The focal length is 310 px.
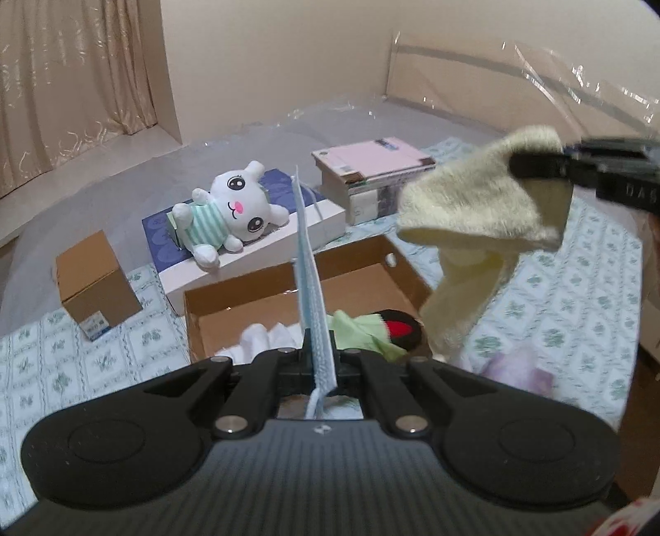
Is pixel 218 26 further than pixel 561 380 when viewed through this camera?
Yes

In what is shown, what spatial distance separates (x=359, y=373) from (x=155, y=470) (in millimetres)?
70

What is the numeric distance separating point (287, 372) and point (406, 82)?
1.780 metres

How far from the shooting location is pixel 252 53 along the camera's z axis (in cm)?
105.0

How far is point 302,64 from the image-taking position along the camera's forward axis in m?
1.209

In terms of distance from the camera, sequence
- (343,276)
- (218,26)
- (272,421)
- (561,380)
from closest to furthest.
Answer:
(272,421) → (561,380) → (343,276) → (218,26)

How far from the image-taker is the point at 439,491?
39mm

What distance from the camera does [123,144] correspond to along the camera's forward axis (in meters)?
1.284

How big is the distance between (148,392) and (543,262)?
2.243 ft

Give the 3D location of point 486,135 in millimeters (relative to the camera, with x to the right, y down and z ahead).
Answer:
(710, -551, 1120)

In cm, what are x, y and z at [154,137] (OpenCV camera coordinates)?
(-83.4, -61.7, 127.9)

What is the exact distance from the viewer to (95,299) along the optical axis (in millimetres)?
387

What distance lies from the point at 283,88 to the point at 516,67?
3.531 ft

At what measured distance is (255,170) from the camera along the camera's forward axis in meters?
0.494

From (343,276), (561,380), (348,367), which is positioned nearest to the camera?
(348,367)

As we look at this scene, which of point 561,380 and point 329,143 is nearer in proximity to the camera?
point 561,380

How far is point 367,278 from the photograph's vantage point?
0.511 m

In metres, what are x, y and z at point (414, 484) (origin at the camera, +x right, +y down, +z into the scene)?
(0.016, 0.039, 0.042)

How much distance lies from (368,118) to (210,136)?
67.9 centimetres

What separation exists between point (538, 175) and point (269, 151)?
0.911 meters

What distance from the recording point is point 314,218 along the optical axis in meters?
0.549

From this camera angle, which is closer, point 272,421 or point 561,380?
point 272,421

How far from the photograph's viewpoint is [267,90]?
3.909ft
